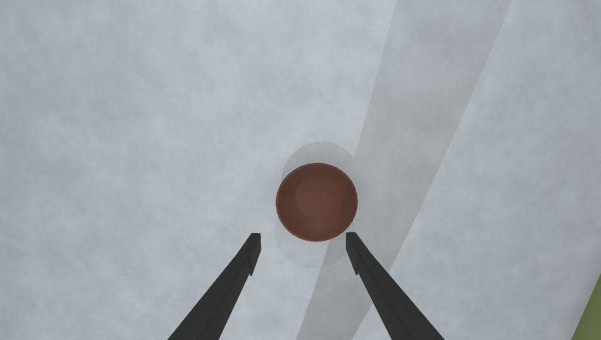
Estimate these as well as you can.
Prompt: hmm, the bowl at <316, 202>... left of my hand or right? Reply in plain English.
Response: From what I can see, right.

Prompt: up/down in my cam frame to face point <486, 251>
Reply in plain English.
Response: It has to go down to point at point <486, 251>.

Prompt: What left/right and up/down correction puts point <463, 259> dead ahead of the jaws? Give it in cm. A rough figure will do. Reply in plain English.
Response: Move 27 cm right and 14 cm down.

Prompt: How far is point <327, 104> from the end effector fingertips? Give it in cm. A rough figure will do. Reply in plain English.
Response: It's 25 cm.

